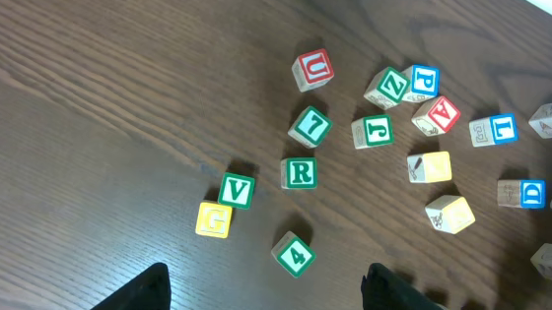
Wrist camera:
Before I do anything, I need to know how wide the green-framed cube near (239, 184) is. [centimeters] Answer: 3.1 centimeters
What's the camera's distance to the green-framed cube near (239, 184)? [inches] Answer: 12.0 inches
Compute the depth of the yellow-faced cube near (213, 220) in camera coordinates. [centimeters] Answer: 30.0 centimeters
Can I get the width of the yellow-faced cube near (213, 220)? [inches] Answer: 1.2 inches
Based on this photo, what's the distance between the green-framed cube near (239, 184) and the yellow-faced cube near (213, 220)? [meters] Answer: 0.042 meters
